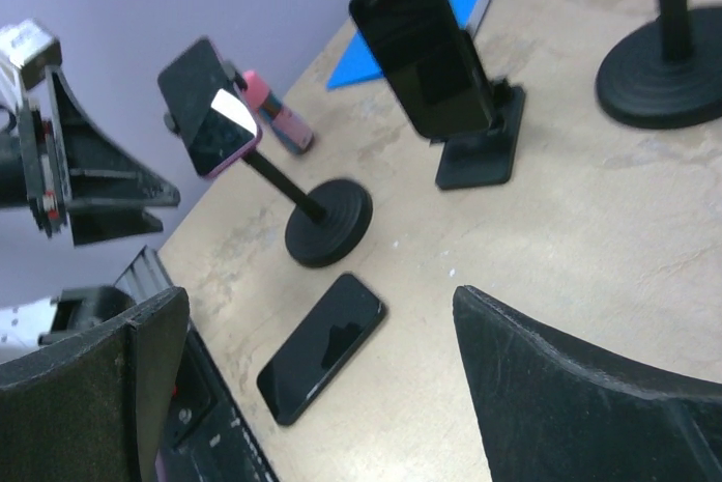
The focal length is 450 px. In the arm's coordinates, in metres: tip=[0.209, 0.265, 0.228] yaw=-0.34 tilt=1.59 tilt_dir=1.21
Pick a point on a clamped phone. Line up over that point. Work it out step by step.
Clamped phone: at (212, 119)
Where the gripper would land: (529, 450)
Error right in the image ≈ -0.146 m
Error up in the image ≈ 0.265 m
Image right, in the arm's axes = (cos(yaw), sin(yaw)) = (cos(-0.34), sin(-0.34)) = (0.943, -0.333)
Image up, in the arm's axes = (-sin(yaw), cos(yaw)) = (0.333, 0.943)
Move = error right × image right + error up × image up = -0.146 × (0.943, -0.333) + 0.265 × (0.333, 0.943) = (-0.049, 0.299) m
New position = tip + move = (0.209, 0.265) + (-0.049, 0.299) = (0.160, 0.564) m
Distance to move = √((-0.049)² + 0.299²) = 0.303 m
Lined up already (within 0.02 m)? 0.303 ≥ 0.02, so no
